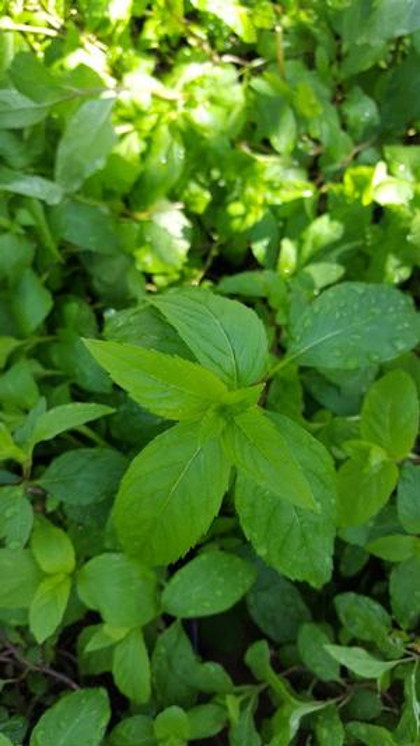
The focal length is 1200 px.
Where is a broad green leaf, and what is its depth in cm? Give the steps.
Position in the image: (290, 521)
Edges: (290, 420), (293, 578)
Apparent size = sqrt((293 - 290)^2 + (578 - 420)^2) = 158 px
True size: about 6.0 cm
Depth = focal length * true size / apparent size = 1200 * 6.0 / 158 = 45.6 cm
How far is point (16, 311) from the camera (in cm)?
55.9
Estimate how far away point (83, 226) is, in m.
0.555
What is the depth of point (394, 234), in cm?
54.7
